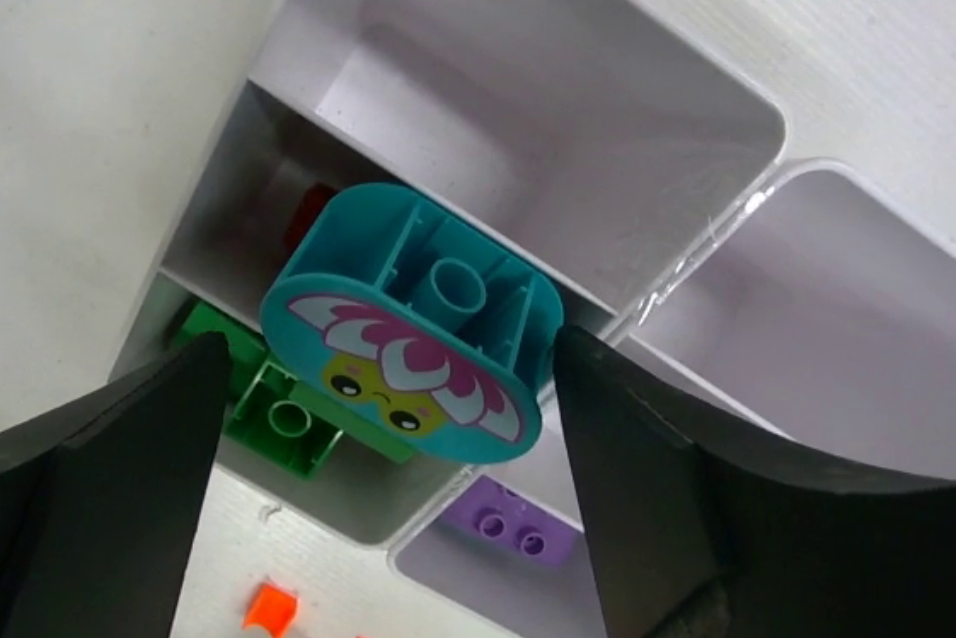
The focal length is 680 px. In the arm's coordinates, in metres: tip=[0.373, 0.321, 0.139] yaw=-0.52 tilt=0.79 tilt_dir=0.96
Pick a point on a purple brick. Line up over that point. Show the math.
Purple brick: pixel (488, 510)
Where the gripper would land: (390, 342)
Error right in the image ≈ 0.036 m
Error up in the image ≈ -0.074 m
Image right, in the arm's axes = (cos(yaw), sin(yaw)) = (cos(-0.52), sin(-0.52)) = (0.868, -0.497)
Image up, in the arm's axes = (-sin(yaw), cos(yaw)) = (0.497, 0.868)
Move = error right * image right + error up * image up = 0.036 * (0.868, -0.497) + (-0.074) * (0.497, 0.868) = (-0.006, -0.082) m
Target = tip + move = (0.373, 0.321) + (-0.006, -0.082) = (0.367, 0.239) m
Length of the move = sqrt((-0.006)^2 + (-0.082)^2) = 0.082 m
Lined up already (within 0.02 m)? 0.082 >= 0.02, so no
